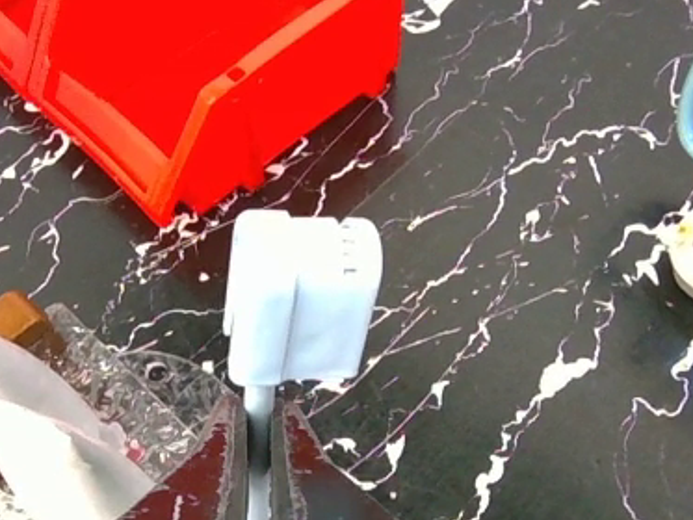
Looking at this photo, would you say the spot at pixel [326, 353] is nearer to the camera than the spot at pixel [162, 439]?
yes
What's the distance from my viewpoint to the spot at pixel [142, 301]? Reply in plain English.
The spot at pixel [142, 301] has a depth from the camera of 34.3 cm.
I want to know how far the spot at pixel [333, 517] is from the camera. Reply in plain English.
The range from the camera to the spot at pixel [333, 517] is 8.5 cm.
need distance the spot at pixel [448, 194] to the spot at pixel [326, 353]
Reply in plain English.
A straight line from the spot at pixel [448, 194] to the spot at pixel [326, 353] would be 27.0 cm long.
